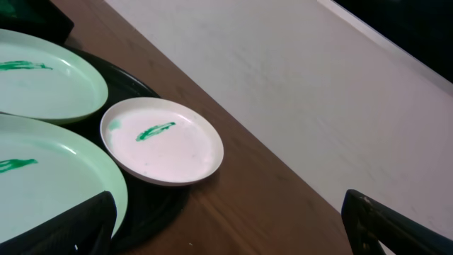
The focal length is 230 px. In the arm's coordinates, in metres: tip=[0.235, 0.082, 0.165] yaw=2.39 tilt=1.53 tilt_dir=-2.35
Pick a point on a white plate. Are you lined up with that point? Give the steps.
White plate: pixel (163, 142)
Spot straight below the gripper: below the picture
Gap right in the picture ≈ -0.021 m
Gap up in the picture ≈ 0.245 m
Picture right, in the arm's axes = (cos(yaw), sin(yaw)) = (cos(2.39), sin(2.39)) = (-0.731, 0.683)
Picture up, in the arm's axes = (-sin(yaw), cos(yaw)) = (-0.683, -0.731)
Move = gap right * picture right + gap up * picture up = -0.021 * (-0.731, 0.683) + 0.245 * (-0.683, -0.731) = (-0.152, -0.193) m
Target = tip + move = (0.235, 0.082) + (-0.152, -0.193) = (0.083, -0.111) m
Length of the move = sqrt((-0.152)^2 + (-0.193)^2) = 0.246 m
Lined up (within 0.02 m)? 0.246 >= 0.02, so no
